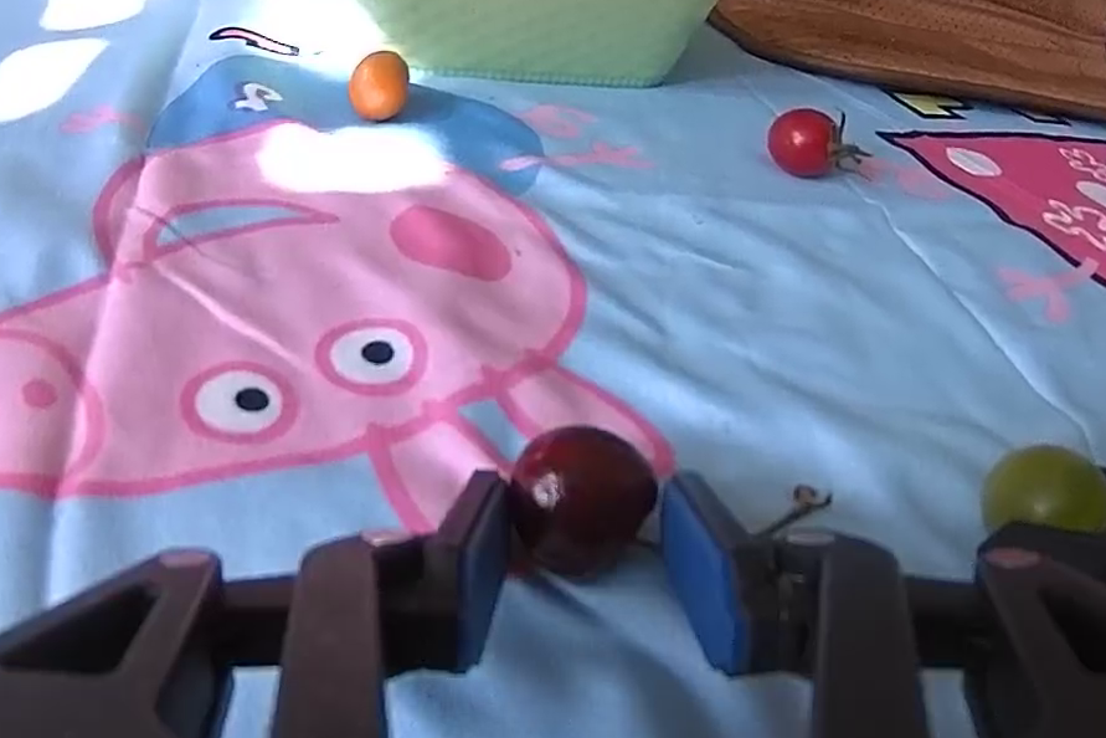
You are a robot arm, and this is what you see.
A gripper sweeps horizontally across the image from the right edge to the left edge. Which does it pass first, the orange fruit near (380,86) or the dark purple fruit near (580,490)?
the dark purple fruit
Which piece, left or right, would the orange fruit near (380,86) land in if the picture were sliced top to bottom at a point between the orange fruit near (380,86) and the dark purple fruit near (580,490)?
left
